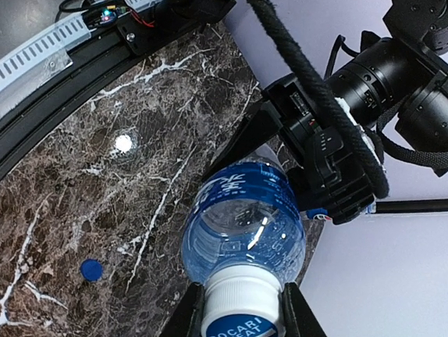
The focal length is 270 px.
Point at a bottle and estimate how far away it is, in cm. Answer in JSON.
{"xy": [243, 244], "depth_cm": 10.6}
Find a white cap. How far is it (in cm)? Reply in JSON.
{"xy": [243, 315], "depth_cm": 7.3}
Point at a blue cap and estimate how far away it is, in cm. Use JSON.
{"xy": [90, 268], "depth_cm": 31.2}
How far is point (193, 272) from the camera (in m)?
0.11
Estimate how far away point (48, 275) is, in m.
0.27
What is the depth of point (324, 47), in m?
0.56
